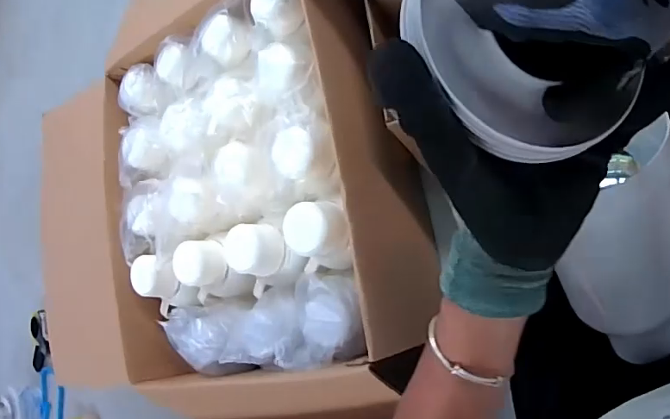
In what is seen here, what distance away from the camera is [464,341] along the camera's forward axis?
0.312m

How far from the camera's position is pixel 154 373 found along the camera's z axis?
3.208ft

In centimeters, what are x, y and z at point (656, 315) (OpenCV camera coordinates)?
(26.7, 9.6, 37.9)

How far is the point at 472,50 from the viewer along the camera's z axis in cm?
22.4

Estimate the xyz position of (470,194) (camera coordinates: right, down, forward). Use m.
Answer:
(0.062, -0.006, 0.237)

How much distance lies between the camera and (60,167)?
1095mm

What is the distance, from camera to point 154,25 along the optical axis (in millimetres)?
989

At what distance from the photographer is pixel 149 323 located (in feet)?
3.306

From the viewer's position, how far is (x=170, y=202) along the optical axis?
3.065 feet

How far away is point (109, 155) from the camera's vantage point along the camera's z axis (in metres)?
1.042

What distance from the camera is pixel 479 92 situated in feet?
0.743
